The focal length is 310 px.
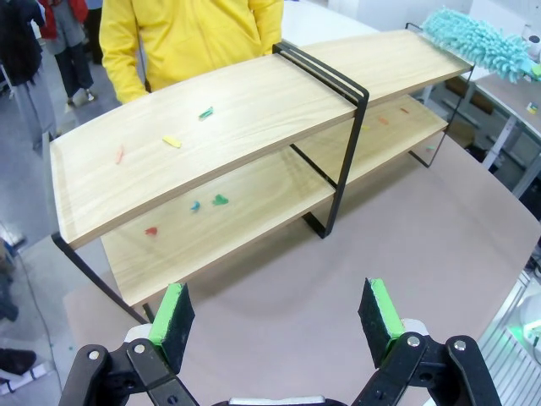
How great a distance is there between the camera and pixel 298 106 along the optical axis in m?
0.39

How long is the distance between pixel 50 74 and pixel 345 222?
402.5cm

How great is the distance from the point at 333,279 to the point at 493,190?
0.60 metres

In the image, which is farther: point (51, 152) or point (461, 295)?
point (461, 295)

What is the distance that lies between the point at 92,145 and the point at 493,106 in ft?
8.78

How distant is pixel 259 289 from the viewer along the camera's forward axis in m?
0.59

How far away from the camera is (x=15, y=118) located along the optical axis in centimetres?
240.6

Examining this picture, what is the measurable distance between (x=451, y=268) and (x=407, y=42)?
1.721ft

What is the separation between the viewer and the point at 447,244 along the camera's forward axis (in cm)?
65.4

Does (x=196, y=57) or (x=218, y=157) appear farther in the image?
(x=196, y=57)

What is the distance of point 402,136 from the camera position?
0.64 meters

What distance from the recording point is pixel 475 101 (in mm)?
1979

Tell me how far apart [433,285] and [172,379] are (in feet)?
2.15

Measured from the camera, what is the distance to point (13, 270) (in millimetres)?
1496

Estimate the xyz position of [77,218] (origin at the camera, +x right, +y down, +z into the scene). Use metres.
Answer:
(-0.207, 0.012, 0.284)

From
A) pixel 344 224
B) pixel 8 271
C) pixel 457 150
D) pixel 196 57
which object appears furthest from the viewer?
pixel 8 271

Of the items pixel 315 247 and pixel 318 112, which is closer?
pixel 318 112

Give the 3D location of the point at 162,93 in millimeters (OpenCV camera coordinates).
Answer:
(-159, -168, 413)

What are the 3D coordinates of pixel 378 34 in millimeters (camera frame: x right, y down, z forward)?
(242, -388, 581)

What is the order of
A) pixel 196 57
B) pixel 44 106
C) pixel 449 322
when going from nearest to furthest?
1. pixel 449 322
2. pixel 196 57
3. pixel 44 106

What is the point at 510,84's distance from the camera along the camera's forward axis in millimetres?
1418

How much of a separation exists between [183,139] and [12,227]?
2169mm

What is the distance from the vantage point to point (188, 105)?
39.5 centimetres
